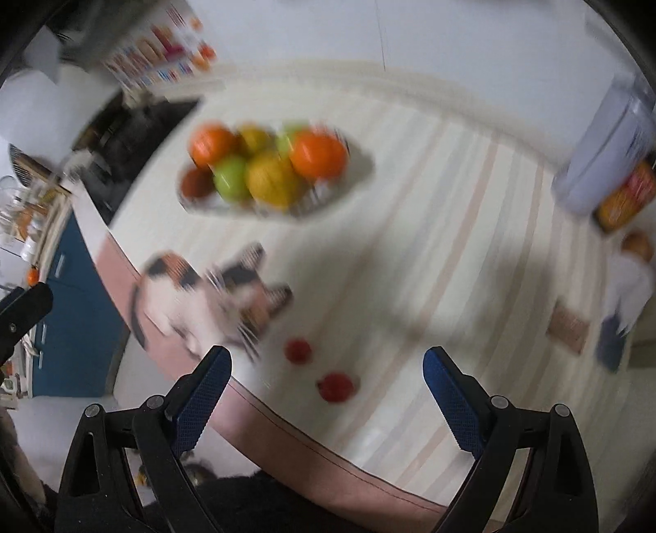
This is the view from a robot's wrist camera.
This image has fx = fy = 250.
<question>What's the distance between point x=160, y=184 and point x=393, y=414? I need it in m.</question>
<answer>It's about 0.558 m.</answer>
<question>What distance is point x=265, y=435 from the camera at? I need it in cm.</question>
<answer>Its depth is about 25.1 cm.</answer>
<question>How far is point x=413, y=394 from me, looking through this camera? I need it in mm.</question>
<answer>It's about 232 mm away.</answer>
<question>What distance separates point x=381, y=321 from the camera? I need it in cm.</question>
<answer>Point x=381, y=321 sits about 25.9 cm away.</answer>
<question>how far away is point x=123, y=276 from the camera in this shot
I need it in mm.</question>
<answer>Somewhere near 376 mm.</answer>
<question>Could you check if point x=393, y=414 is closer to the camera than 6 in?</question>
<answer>No.</answer>
